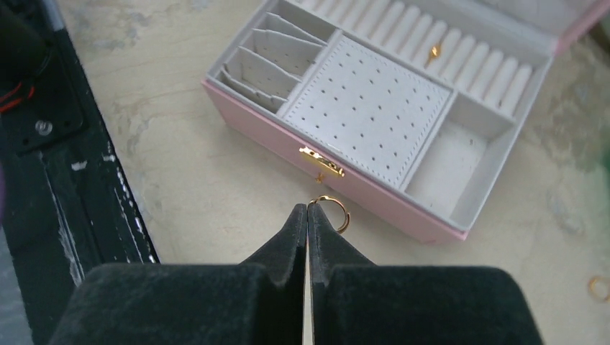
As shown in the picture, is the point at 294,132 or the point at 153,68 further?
the point at 153,68

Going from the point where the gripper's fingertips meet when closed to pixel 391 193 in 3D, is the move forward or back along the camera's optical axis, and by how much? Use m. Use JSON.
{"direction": "forward", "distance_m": 0.073}

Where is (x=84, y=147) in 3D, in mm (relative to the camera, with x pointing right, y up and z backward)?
(-224, 30, -307)

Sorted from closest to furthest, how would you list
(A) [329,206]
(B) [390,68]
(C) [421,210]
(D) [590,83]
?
(C) [421,210], (B) [390,68], (A) [329,206], (D) [590,83]

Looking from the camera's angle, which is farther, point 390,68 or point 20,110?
point 20,110

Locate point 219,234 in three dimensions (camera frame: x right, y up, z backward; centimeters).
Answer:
(-8.5, -5.3, -29.0)

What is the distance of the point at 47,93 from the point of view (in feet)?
1.029

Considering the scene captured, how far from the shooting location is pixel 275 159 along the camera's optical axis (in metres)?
0.308

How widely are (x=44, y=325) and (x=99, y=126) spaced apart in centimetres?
18.4

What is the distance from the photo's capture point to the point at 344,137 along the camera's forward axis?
0.770 feet

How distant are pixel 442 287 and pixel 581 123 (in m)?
0.400

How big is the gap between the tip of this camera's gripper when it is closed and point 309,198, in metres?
0.149

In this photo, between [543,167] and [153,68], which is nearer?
[543,167]

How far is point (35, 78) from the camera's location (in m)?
0.315

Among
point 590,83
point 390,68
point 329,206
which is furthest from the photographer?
point 590,83

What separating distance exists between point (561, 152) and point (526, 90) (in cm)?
11.0

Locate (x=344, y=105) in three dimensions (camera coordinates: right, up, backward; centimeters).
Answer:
(2.6, 5.6, -24.2)

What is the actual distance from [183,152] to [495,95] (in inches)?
11.26

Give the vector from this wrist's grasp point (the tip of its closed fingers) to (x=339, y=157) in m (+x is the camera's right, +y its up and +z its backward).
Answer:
(0.022, 0.029, -0.073)

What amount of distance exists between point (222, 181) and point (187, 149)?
0.163ft

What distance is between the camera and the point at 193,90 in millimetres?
328

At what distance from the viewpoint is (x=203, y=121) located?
12.53 inches

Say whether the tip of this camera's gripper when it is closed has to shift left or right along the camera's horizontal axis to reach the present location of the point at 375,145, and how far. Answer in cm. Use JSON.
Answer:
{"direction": "right", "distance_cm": 4.9}

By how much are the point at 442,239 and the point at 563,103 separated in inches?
8.95

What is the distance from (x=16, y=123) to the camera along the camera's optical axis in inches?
12.02

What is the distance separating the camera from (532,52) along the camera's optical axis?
251 mm

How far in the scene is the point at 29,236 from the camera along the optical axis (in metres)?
0.279
